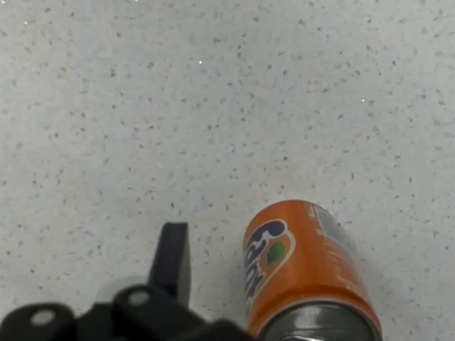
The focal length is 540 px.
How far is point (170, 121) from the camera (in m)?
0.292
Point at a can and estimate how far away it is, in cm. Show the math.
Pixel: (306, 261)
Opposite edges: (245, 289), (359, 274)
Size in the image = sqrt((359 - 245)^2 + (289 - 274)^2) = 115 px
Physical size: about 5.2 cm
Distance = focal length * physical size / size in the image = 540 * 5.2 / 115 = 24.4 cm
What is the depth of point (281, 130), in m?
0.295
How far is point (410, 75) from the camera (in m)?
0.286
